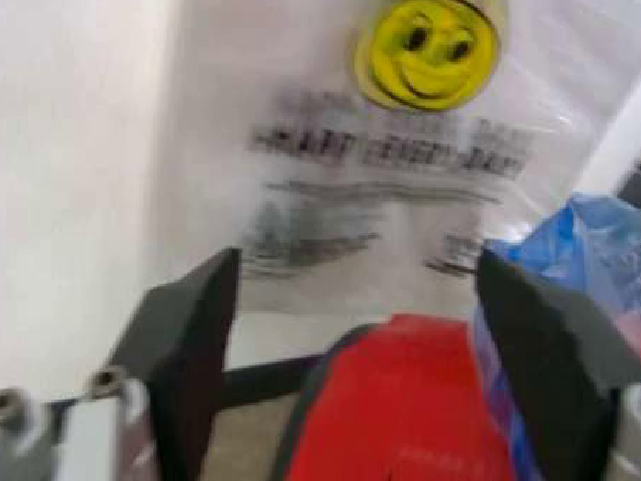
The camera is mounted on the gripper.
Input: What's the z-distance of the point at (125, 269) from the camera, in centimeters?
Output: About 35.6 cm.
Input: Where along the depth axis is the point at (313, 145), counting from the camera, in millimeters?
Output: I'd estimate 314 mm.
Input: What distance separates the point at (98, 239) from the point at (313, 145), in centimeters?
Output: Around 16.3 cm, point to point.
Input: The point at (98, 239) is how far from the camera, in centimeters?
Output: 33.0 cm, roughly.
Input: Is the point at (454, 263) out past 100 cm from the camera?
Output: No.
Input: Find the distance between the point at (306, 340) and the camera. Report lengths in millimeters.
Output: Looks like 528 mm.
